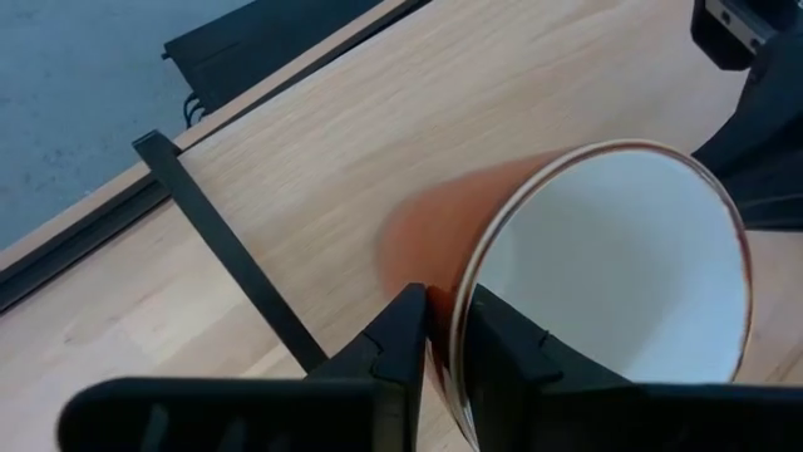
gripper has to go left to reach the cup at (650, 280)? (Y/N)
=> N
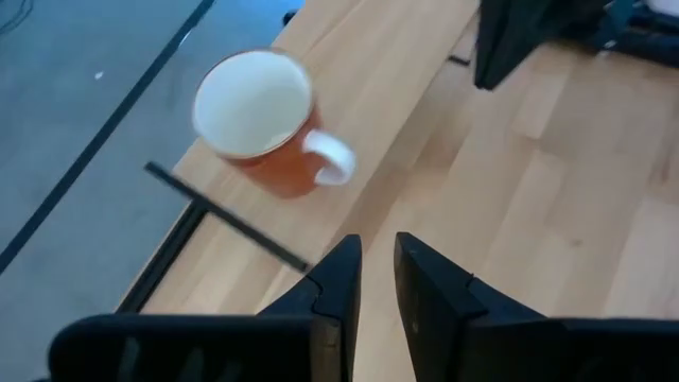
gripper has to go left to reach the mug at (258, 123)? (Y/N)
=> Y
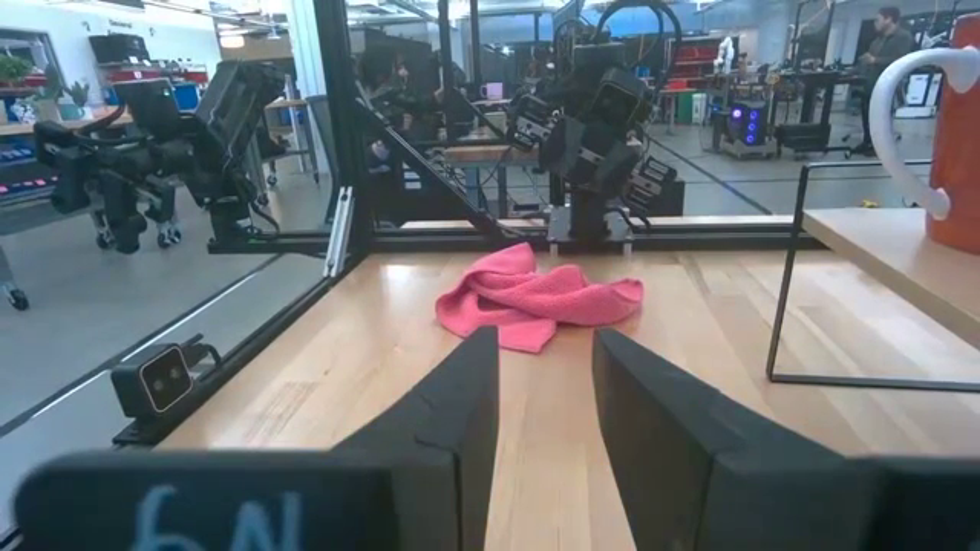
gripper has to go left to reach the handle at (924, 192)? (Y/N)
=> N
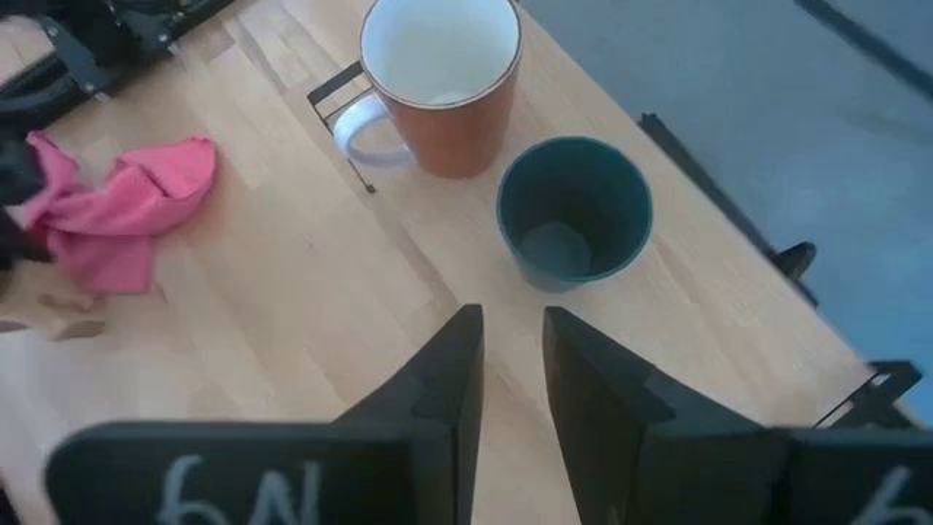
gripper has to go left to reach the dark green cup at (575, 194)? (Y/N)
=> N
